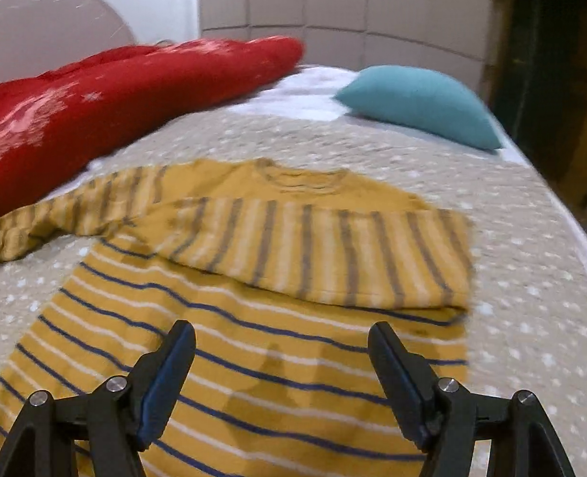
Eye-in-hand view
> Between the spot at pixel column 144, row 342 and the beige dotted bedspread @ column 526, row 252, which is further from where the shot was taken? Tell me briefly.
The beige dotted bedspread @ column 526, row 252, I'd say.
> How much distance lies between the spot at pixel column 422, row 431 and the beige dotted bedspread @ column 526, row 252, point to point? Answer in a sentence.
I get 0.382 meters.
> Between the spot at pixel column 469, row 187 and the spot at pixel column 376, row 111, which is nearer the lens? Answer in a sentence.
The nearer one is the spot at pixel column 469, row 187.
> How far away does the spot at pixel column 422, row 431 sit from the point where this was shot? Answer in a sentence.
Its depth is about 0.061 meters.
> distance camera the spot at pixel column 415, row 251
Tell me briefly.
Roughly 0.283 meters from the viewpoint.
